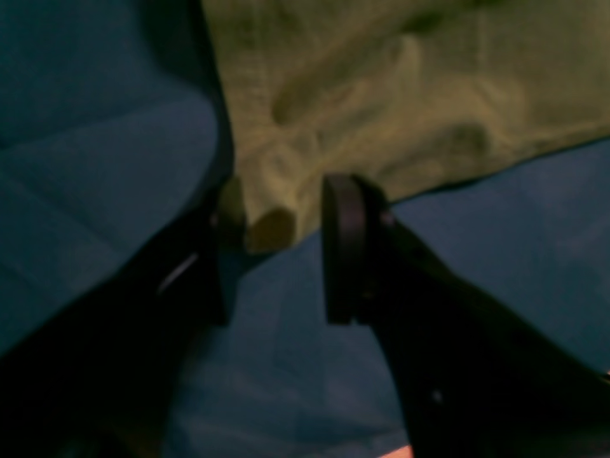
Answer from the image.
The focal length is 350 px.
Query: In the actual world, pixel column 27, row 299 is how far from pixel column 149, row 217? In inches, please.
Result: approximately 2.7in
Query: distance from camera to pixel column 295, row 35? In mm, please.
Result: approximately 143mm
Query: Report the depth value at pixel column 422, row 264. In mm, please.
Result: approximately 73mm
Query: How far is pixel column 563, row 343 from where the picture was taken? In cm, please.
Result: approximately 16.2cm
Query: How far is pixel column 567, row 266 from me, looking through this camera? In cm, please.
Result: approximately 15.8cm
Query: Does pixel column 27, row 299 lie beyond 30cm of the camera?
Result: no
